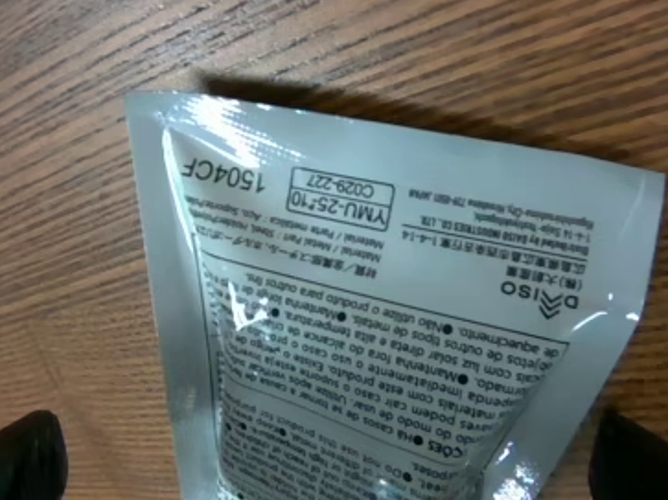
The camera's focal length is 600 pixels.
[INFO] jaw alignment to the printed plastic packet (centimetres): right: 1.0, up: 3.0
